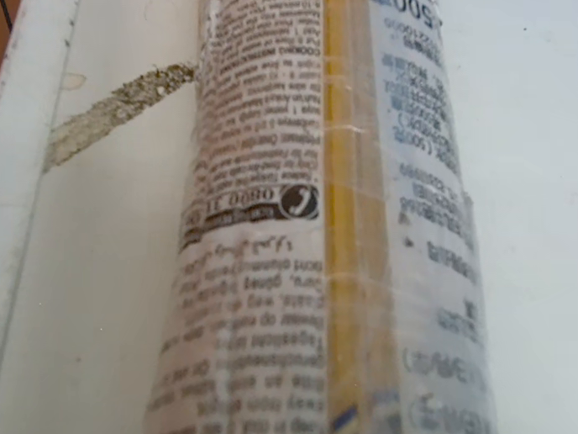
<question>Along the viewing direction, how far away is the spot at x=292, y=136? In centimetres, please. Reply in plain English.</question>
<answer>I'd estimate 10.7 cm.</answer>
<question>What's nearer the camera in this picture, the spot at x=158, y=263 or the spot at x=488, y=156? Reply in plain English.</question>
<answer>The closer one is the spot at x=158, y=263.</answer>
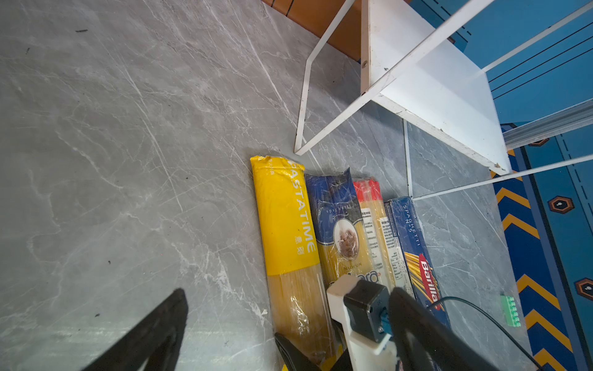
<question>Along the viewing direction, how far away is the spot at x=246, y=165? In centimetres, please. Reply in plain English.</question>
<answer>I'd estimate 30.7 cm.</answer>
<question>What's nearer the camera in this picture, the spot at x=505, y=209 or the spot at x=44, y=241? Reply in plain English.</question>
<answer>The closer one is the spot at x=44, y=241.</answer>
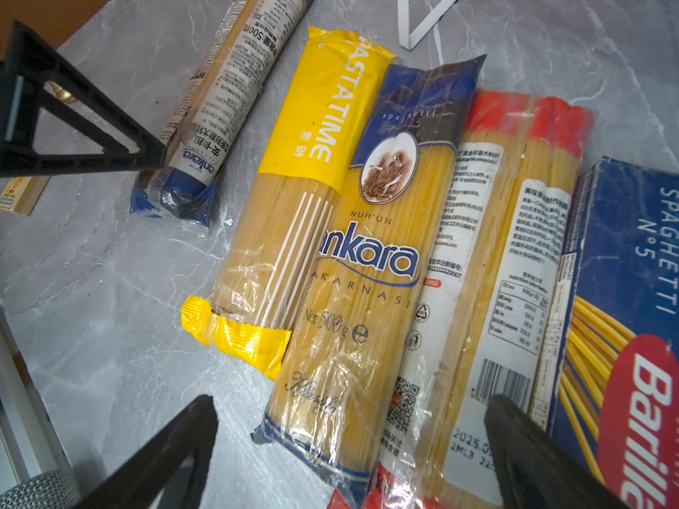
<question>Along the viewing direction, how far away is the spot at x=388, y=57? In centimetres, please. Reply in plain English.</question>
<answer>I'd estimate 24.3 cm.</answer>
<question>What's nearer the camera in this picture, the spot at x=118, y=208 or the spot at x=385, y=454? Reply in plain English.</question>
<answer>The closer one is the spot at x=385, y=454.</answer>
